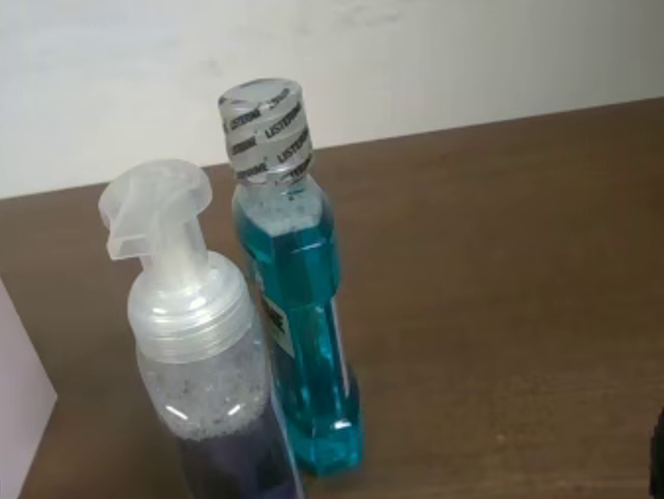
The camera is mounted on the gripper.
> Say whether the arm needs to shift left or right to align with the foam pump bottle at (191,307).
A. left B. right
A. left
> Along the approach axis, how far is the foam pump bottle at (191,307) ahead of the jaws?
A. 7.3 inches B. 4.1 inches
B. 4.1 inches
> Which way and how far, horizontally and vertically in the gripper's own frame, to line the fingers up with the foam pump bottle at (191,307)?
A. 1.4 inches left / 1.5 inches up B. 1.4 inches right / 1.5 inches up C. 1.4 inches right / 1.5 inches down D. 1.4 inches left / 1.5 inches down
D. 1.4 inches left / 1.5 inches down
